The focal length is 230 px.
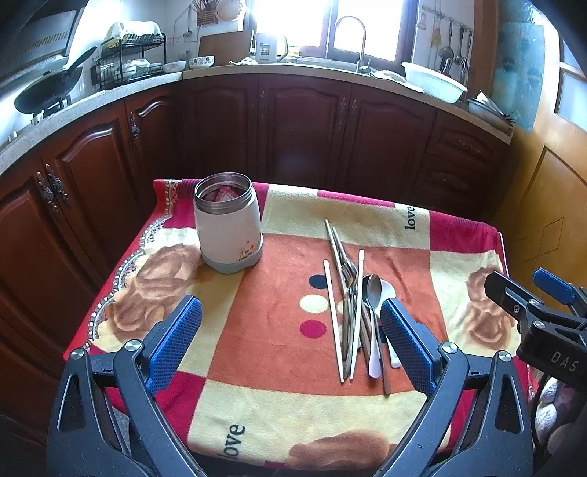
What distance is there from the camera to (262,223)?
0.41 m

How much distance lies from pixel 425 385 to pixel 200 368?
257 millimetres

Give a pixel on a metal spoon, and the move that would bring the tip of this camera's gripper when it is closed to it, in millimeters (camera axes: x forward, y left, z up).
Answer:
[374,289], offset (190, -126, -39)

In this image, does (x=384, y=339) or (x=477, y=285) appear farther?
(x=477, y=285)

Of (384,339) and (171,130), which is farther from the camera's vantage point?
(171,130)

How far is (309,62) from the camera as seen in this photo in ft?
3.61

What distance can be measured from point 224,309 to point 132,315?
5.84 inches

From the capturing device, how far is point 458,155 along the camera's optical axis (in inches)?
32.67

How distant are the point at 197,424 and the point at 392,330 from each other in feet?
0.80

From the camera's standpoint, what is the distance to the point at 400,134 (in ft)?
2.81

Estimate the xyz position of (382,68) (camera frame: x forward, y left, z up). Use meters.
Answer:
(1.055, -0.594, 1.107)

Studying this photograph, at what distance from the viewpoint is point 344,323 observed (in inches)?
11.41

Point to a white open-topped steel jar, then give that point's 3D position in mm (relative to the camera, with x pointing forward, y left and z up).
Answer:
(228, 222), at (284, 80, 24)

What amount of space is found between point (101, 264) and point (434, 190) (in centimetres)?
154.6

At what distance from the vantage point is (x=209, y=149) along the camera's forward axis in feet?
3.50

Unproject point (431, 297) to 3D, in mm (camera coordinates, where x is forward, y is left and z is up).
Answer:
(329, -244, -97)

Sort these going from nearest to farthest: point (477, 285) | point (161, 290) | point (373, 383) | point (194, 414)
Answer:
1. point (194, 414)
2. point (373, 383)
3. point (161, 290)
4. point (477, 285)

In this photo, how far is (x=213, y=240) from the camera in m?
0.30

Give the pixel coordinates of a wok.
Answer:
(48,91)

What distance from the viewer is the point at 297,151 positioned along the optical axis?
1.02 m
